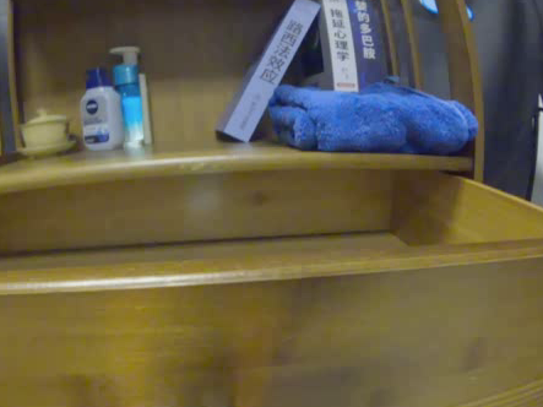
Prompt: How far away does the spot at <180, 370> sit from the point where this was shot? No need to be exact.
Response: 122 mm.

Prompt: For this image, determine the depth of the blue towel @ <374, 120>. No need to be exact.
Response: 325 mm.

Prompt: At which pixel can you see a cabinet, and how far away, in millimetres?
Response: <184, 1>, 600 mm

Prompt: depth from camera for the drawer @ <197, 332>
No need to be exact.
Response: 120 mm.

